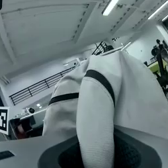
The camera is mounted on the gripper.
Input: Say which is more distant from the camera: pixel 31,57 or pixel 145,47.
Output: pixel 145,47
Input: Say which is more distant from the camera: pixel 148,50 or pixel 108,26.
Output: pixel 148,50
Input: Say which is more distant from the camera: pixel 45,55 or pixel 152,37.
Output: pixel 152,37
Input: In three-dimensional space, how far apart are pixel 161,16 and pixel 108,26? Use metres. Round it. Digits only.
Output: 3.8
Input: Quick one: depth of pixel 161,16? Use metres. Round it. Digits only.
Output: 3.9
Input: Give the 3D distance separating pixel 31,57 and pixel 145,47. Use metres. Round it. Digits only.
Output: 5.1
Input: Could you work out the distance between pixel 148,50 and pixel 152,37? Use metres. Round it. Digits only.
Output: 0.8
